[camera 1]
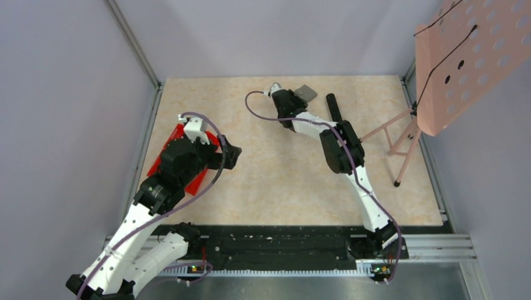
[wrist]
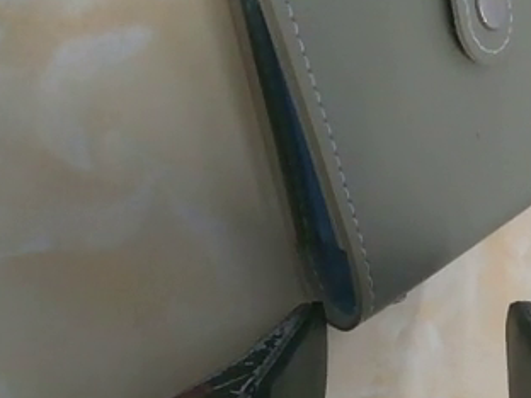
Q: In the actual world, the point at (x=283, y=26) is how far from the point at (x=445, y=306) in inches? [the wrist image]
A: ~3 inches.
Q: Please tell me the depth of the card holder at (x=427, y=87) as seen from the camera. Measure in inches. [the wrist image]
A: ~6 inches.
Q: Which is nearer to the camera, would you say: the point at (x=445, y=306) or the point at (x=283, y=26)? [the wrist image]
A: The point at (x=283, y=26).
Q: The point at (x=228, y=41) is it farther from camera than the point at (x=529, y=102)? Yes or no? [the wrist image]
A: No.
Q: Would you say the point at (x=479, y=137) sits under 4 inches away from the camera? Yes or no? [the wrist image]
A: No.
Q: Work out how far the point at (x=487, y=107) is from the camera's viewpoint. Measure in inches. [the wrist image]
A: ~6 inches.
